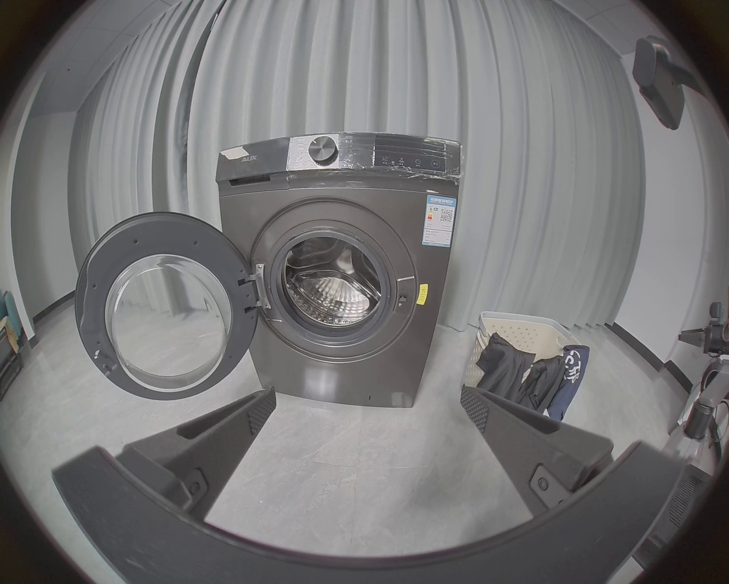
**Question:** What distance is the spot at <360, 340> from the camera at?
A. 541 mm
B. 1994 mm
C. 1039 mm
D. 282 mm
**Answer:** A

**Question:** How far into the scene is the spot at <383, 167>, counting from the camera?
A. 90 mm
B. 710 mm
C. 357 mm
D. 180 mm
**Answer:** C

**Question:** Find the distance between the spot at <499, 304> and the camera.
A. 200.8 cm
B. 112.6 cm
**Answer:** B

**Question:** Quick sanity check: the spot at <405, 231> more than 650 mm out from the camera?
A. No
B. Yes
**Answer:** A

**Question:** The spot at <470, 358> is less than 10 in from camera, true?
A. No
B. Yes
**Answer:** A

